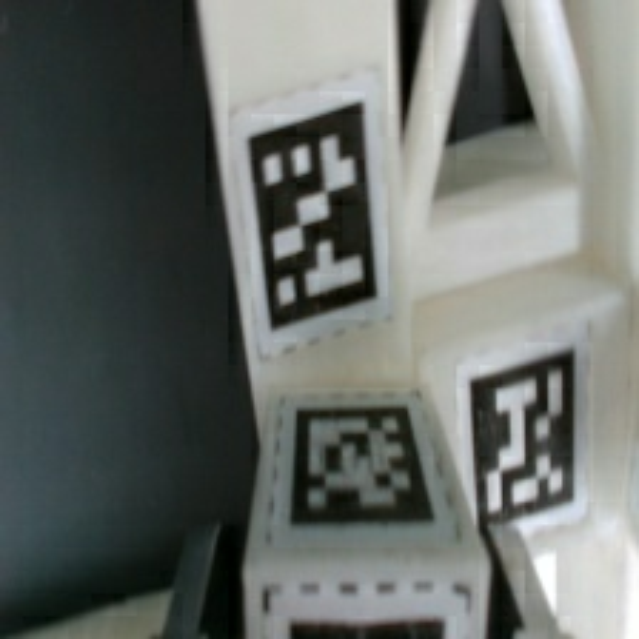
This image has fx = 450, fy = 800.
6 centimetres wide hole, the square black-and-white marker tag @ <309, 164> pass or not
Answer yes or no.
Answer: yes
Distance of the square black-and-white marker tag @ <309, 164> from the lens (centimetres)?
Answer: The square black-and-white marker tag @ <309, 164> lies at roughly 7.8 centimetres from the camera.
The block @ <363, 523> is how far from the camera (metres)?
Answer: The z-distance from the camera to the block @ <363, 523> is 0.061 metres.
